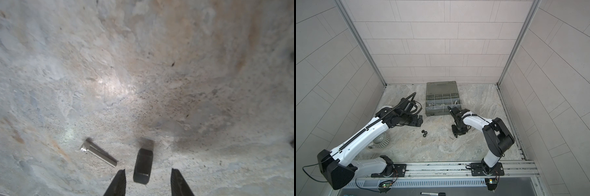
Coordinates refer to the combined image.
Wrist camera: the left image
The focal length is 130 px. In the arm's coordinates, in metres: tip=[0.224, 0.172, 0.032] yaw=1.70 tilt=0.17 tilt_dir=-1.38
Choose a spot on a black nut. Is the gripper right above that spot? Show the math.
Black nut: at (143, 165)
Where the gripper would land: (147, 174)
Offset right in the image ≈ -0.004 m
Offset up in the image ≈ 0.003 m
Image right, in the arm's axes = (cos(yaw), sin(yaw)) = (cos(1.70), sin(1.70)) = (-0.129, 0.992)
Image up, in the arm's axes = (-sin(yaw), cos(yaw)) = (-0.992, -0.129)
Move = offset right × image right + offset up × image up = -0.004 × (-0.129, 0.992) + 0.003 × (-0.992, -0.129) = (-0.002, -0.004) m
New position = tip + move = (0.224, 0.172) + (-0.002, -0.004) = (0.222, 0.168) m
Distance to move = √((-0.002)² + (-0.004)²) = 0.004 m
Lined up (within 0.02 m)? 0.004 < 0.02, so yes
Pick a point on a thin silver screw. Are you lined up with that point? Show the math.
Thin silver screw: at (99, 155)
Where the gripper would land: (147, 174)
Offset right in the image ≈ -0.044 m
Offset up in the image ≈ -0.004 m
Image right, in the arm's axes = (cos(yaw), sin(yaw)) = (cos(1.70), sin(1.70)) = (-0.129, 0.992)
Image up, in the arm's axes = (-sin(yaw), cos(yaw)) = (-0.992, -0.129)
Move = offset right × image right + offset up × image up = -0.044 × (-0.129, 0.992) + (-0.004) × (-0.992, -0.129) = (0.010, -0.043) m
New position = tip + move = (0.224, 0.172) + (0.010, -0.043) = (0.234, 0.129) m
Distance to move = √(0.010² + (-0.043)²) = 0.044 m
Lined up (within 0.02 m)? 0.044 ≥ 0.02, so no
